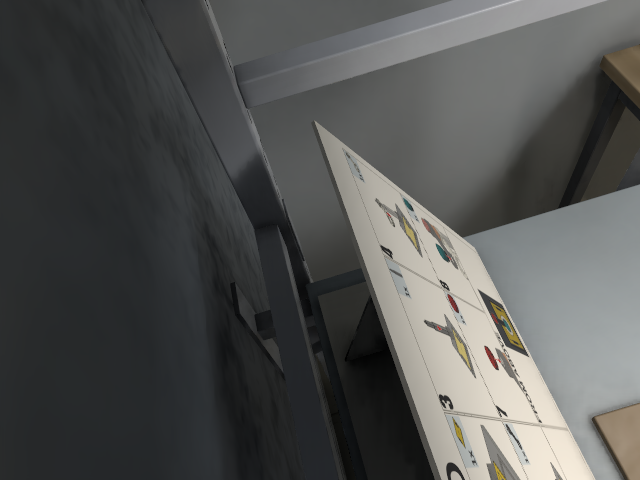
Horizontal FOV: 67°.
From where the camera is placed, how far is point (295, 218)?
102.9 centimetres

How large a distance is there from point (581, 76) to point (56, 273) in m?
0.97

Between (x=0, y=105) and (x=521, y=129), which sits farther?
(x=521, y=129)

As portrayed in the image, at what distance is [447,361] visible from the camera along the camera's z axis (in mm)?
296

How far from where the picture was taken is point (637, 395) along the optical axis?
0.46 m

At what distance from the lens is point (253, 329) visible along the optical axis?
564mm

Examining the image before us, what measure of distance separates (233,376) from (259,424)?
0.251ft

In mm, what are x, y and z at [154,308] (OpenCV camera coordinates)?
(-103, 43, 299)

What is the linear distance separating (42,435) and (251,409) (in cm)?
31.7

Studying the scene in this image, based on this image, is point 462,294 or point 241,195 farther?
point 241,195

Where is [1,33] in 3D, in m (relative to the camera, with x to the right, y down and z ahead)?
(-0.144, -0.093, 0.217)

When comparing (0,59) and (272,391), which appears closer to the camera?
(0,59)

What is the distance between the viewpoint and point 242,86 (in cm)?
35.5

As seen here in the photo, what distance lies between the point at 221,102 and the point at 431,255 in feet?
0.67

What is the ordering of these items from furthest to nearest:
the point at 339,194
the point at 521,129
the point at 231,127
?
1. the point at 521,129
2. the point at 231,127
3. the point at 339,194

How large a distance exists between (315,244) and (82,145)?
872 mm

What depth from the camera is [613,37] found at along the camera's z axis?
0.83 meters

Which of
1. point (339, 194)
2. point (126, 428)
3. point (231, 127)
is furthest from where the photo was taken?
point (231, 127)

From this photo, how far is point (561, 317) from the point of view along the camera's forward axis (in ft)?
1.67

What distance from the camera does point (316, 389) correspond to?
38.7cm

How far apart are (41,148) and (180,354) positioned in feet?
0.52

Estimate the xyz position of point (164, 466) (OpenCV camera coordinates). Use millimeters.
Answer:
(-80, 117, 249)

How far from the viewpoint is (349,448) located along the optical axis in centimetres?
47.3
